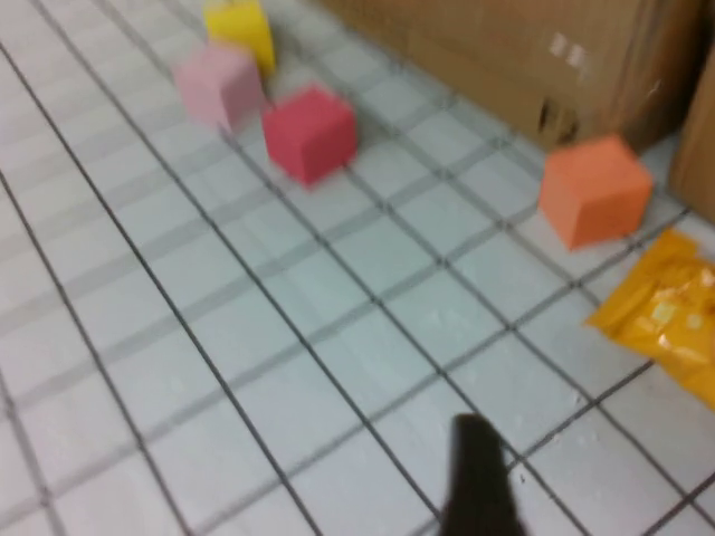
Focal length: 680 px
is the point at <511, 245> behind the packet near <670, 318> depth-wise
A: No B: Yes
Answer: B
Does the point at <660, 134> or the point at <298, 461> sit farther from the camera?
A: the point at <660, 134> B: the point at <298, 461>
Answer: A
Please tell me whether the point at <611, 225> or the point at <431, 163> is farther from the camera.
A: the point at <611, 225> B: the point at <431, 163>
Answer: B
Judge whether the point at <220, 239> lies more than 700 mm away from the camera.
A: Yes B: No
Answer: B
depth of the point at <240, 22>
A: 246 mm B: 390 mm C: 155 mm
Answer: B
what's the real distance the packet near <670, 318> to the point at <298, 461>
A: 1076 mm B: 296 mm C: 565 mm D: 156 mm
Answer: D
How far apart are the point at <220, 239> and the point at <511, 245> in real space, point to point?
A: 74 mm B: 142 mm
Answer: B
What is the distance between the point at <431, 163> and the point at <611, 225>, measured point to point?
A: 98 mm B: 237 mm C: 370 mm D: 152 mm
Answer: A
